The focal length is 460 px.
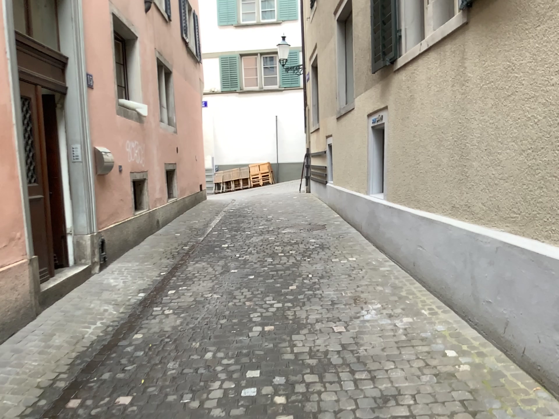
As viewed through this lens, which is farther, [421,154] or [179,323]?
[421,154]

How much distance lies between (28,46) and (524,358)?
4.67 metres

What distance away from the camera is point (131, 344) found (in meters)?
3.55

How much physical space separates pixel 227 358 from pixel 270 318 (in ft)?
2.44

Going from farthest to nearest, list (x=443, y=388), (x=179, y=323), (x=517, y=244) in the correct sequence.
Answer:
1. (x=179, y=323)
2. (x=517, y=244)
3. (x=443, y=388)

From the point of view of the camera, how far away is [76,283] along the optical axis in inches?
191

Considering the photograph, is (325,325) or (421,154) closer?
(325,325)

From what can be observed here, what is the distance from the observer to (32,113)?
14.0 ft

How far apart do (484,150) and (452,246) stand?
0.91m

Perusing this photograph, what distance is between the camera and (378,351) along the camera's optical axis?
319 cm

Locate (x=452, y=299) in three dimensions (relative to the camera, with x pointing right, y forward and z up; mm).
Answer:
(1458, 3809, -735)

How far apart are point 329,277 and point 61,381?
2.82m

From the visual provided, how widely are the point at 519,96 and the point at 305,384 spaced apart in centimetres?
220

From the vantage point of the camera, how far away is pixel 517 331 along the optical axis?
113 inches

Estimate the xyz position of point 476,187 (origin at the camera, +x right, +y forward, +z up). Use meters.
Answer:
(1.50, 3.45, 0.16)

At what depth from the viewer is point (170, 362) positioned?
3.22 m

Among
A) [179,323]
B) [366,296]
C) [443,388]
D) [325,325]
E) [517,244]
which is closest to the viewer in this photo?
[443,388]

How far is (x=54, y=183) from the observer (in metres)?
4.78

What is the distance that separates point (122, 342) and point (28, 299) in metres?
0.94

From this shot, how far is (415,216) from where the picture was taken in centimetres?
473

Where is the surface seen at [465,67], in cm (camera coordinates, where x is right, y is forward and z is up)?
(146, 356, 109)

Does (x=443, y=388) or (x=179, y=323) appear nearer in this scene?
(x=443, y=388)

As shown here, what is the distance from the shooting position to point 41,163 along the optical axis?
4.47 m
